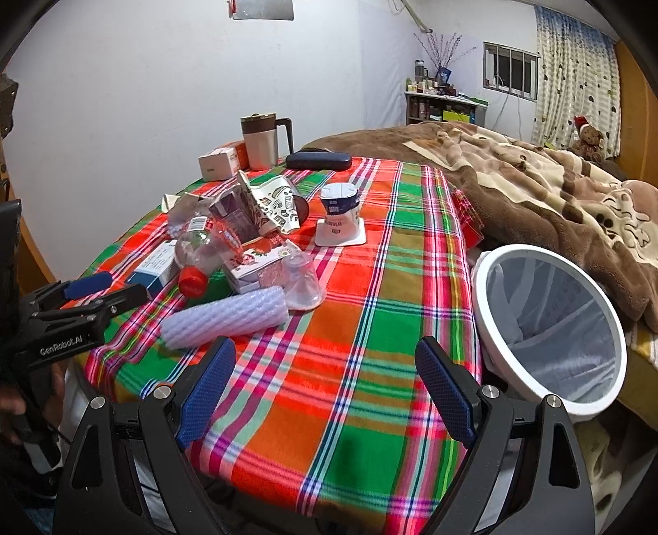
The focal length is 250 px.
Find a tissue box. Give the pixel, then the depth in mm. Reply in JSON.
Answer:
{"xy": [220, 163], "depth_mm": 509}

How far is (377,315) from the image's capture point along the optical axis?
217 mm

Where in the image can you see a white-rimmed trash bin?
[549,325]

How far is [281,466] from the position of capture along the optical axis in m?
0.118

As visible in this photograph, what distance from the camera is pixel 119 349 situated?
0.193 m

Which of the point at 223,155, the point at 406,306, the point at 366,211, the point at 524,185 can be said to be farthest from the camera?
the point at 524,185

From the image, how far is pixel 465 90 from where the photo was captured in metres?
1.714

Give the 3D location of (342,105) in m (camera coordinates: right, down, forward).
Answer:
(0.140, -1.141, 1.447)

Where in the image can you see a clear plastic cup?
[302, 284]

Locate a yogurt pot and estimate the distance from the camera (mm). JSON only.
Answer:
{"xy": [339, 206], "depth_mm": 272}

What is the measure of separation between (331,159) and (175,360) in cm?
47.8

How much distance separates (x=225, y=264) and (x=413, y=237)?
0.221 metres

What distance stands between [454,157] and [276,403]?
2.584ft

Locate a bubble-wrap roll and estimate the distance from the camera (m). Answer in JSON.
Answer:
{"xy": [226, 317], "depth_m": 0.193}

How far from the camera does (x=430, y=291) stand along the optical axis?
233 mm

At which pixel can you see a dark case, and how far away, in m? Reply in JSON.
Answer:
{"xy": [319, 161], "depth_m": 0.511}

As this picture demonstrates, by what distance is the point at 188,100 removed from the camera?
31.69 inches

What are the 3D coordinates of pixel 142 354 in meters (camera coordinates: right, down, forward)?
(-0.173, 0.078, 0.192)

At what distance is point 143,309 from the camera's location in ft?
0.781

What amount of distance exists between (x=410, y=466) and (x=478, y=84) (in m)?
2.865

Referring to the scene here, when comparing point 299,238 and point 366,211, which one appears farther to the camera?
point 366,211

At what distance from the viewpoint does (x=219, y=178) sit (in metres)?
0.532

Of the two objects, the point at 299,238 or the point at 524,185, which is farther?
the point at 524,185
